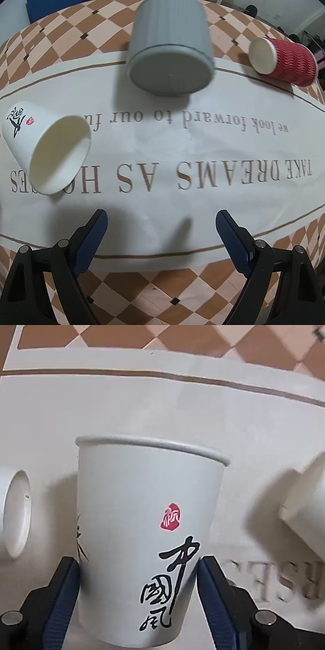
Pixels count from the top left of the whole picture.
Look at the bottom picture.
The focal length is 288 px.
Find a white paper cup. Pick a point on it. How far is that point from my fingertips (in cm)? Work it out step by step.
Where the fingertips would meet: pixel (137, 561), depth ≈ 13.1 cm
White paper cup: pixel (149, 535), depth ≈ 10.2 cm
Ahead = object depth - fingertip depth = 10.2 - 13.1 = -2.9 cm
Right of the fingertips ≈ 0.5 cm
Down from the fingertips ≈ -1.8 cm
Total distance = √(ahead² + right² + down²) = √((-2.9)² + 0.5² + (-1.8)²) = 3.4 cm
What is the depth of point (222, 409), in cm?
19.0
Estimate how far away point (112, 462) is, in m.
0.10
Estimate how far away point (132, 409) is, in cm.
19.1
